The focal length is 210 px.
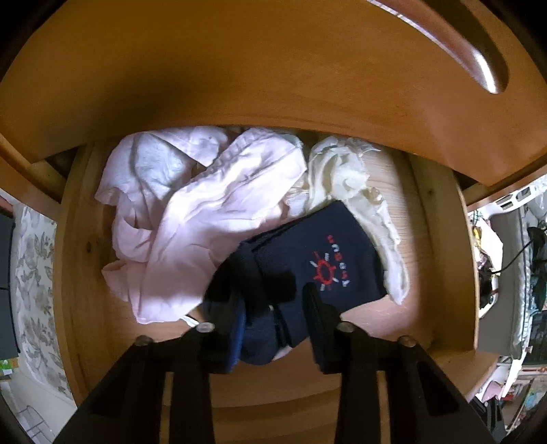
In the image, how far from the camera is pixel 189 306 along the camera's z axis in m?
0.110

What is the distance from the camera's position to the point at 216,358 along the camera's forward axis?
60 mm

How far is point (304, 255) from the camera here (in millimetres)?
123

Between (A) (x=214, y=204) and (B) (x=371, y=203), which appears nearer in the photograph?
(A) (x=214, y=204)

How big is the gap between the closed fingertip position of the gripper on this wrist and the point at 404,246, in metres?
0.142

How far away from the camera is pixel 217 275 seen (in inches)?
4.44

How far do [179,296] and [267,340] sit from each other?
58 millimetres

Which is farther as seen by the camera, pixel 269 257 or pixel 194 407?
pixel 269 257

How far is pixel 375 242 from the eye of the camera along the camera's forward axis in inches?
5.30

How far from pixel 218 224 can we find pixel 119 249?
67 millimetres

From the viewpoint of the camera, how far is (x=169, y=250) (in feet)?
0.359

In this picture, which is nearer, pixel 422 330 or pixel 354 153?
pixel 354 153

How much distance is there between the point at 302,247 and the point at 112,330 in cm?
15.4

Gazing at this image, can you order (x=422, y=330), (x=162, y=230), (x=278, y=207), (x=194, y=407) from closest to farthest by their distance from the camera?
(x=194, y=407), (x=162, y=230), (x=278, y=207), (x=422, y=330)

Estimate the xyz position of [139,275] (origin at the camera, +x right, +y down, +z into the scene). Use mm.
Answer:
(-80, 25, 106)

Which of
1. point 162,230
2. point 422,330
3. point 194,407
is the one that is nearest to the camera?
point 194,407

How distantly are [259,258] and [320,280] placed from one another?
4.0 cm

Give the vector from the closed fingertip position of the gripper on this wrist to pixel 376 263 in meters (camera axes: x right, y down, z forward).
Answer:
(0.073, -0.015, 0.003)

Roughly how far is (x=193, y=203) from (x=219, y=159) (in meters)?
0.029

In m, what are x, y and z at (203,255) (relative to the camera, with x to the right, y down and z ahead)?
(-0.039, 0.011, 0.113)

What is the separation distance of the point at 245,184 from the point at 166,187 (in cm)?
4.6

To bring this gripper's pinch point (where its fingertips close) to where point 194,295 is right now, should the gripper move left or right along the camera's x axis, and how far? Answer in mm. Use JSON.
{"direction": "left", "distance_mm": 44}

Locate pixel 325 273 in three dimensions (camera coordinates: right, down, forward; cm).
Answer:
(3.3, 2.4, 12.6)

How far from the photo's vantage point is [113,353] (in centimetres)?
11.1

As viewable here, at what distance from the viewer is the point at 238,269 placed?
0.363 ft

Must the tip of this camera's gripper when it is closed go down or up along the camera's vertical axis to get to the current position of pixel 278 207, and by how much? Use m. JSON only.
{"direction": "up", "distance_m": 0.051}

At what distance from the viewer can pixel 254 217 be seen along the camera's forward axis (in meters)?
0.119
